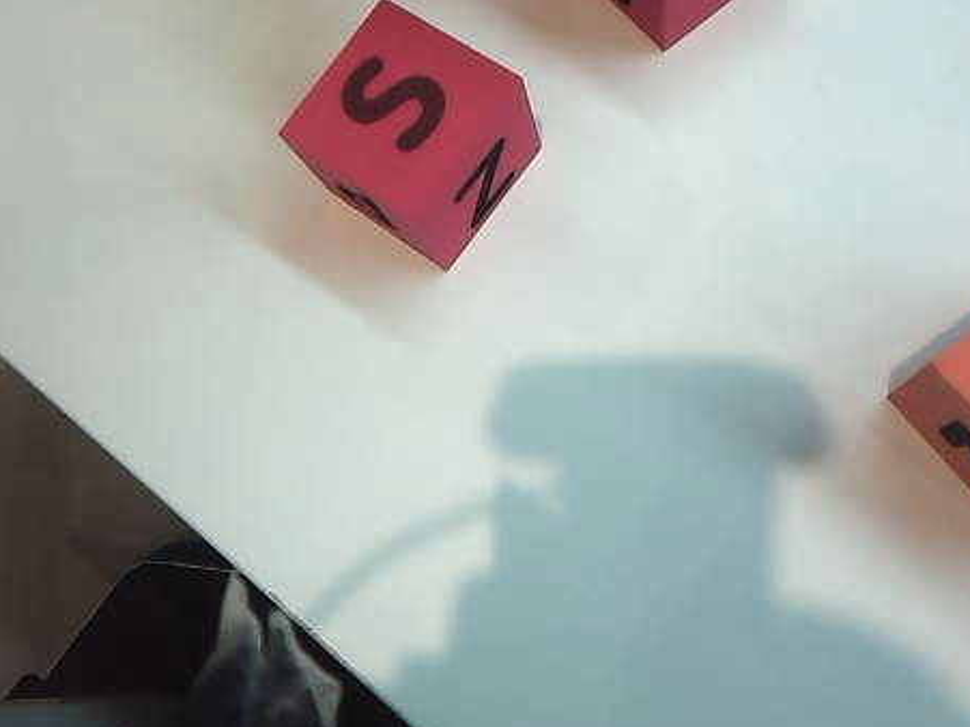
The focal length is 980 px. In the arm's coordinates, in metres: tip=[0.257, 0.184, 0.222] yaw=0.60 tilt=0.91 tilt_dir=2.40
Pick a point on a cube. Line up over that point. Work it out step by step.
Cube: pixel (968, 401)
Spot straight below the gripper: (523, 624)
Offset right in the image ≈ 0.105 m
Offset up in the image ≈ 0.049 m
Image right, in the arm's axes = (cos(yaw), sin(yaw)) = (cos(0.60), sin(0.60)) = (0.825, 0.565)
Image up, in the arm's axes = (-sin(yaw), cos(yaw)) = (-0.565, 0.825)
Move = offset right × image right + offset up × image up = 0.105 × (0.825, 0.565) + 0.049 × (-0.565, 0.825) = (0.059, 0.100) m
Goal = tip + move = (0.257, 0.184) + (0.059, 0.100) = (0.316, 0.284) m
Length of the move = √(0.059² + 0.100²) = 0.116 m
Lined up to begin with (within 0.02 m)? 0.116 ≥ 0.02, so no
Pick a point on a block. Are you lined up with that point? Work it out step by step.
Block: pixel (414, 127)
Spot straight below the gripper: (523, 624)
Offset right in the image ≈ -0.017 m
Offset up in the image ≈ 0.129 m
Image right, in the arm's axes = (cos(yaw), sin(yaw)) = (cos(0.60), sin(0.60)) = (0.825, 0.565)
Image up, in the arm's axes = (-sin(yaw), cos(yaw)) = (-0.565, 0.825)
Move = offset right × image right + offset up × image up = -0.017 × (0.825, 0.565) + 0.129 × (-0.565, 0.825) = (-0.087, 0.097) m
Goal = tip + move = (0.257, 0.184) + (-0.087, 0.097) = (0.170, 0.281) m
Length of the move = √((-0.087)² + 0.097²) = 0.130 m
Lined up (within 0.02 m)? 0.130 ≥ 0.02, so no
